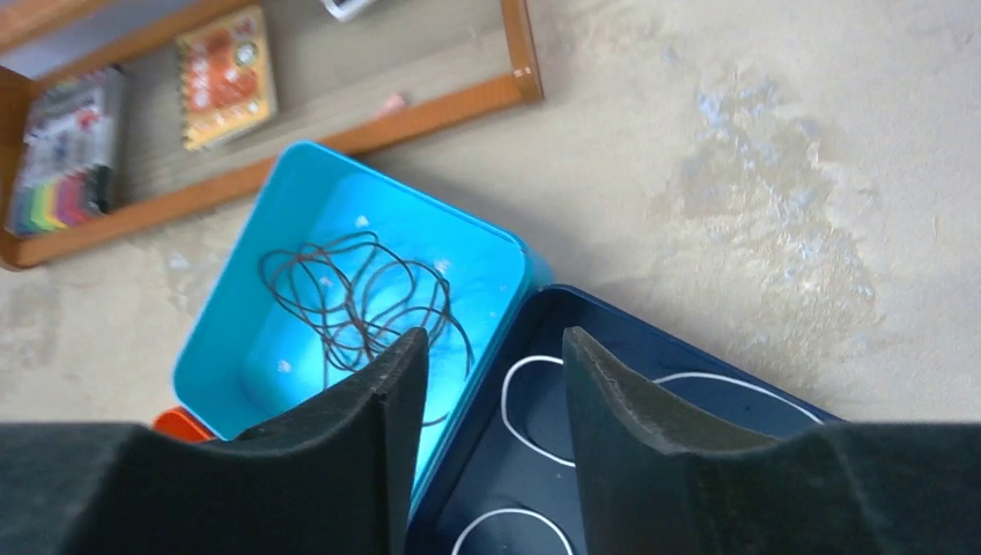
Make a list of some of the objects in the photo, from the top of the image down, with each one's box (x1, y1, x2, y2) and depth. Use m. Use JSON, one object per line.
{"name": "wooden tray", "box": [0, 0, 543, 269], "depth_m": 0.426}
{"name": "orange card pack", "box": [177, 6, 276, 150], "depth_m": 0.382}
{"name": "colored marker set", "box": [7, 67, 126, 237], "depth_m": 0.416}
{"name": "light blue plastic bin", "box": [174, 142, 551, 508], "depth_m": 0.366}
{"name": "black cable", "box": [259, 231, 474, 387], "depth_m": 0.342}
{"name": "dark blue plastic bin", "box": [406, 286, 838, 555], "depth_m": 0.299}
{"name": "red plastic object", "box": [153, 407, 215, 443], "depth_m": 0.310}

